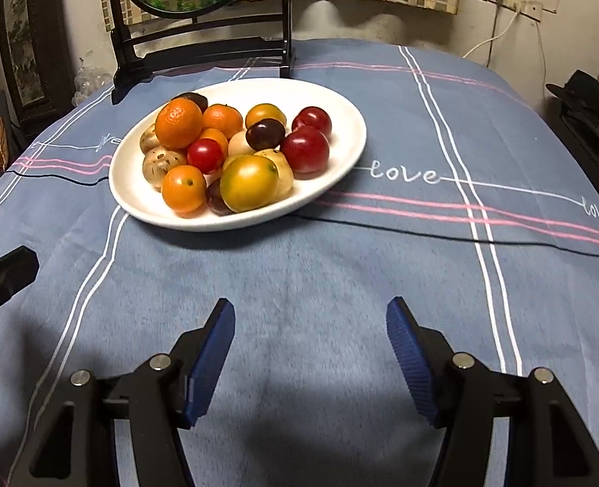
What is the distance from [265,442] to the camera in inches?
5.10

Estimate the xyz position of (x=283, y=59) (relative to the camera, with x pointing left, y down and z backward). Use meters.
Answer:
(0.029, -0.297, -0.409)

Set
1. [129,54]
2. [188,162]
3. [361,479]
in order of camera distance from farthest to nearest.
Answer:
[129,54]
[188,162]
[361,479]

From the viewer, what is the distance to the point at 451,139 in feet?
0.920

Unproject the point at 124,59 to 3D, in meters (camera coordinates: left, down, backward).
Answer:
(0.363, -0.366, -0.433)

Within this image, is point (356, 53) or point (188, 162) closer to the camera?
point (188, 162)

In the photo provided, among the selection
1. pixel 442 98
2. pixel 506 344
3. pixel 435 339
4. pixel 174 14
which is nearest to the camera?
pixel 435 339

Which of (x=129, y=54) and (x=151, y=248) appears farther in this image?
(x=129, y=54)

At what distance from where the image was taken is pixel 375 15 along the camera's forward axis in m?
0.809

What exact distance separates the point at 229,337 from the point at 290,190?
0.499 feet

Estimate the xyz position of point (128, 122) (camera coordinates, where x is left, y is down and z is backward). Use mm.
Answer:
(254, -173, -354)

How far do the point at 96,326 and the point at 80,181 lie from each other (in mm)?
207

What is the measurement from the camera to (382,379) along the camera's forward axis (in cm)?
14.9

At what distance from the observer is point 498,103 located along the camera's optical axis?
13.53 inches

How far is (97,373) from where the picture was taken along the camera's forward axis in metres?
0.150

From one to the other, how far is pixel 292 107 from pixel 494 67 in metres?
1.057

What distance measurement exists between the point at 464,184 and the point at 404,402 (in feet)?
0.644

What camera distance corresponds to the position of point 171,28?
1.307 ft

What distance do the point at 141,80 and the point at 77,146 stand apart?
0.802ft

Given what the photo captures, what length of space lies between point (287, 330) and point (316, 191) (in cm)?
9.3

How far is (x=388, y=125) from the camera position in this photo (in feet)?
0.996

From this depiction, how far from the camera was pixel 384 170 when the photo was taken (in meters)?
0.256

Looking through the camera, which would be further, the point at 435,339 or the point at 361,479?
the point at 361,479
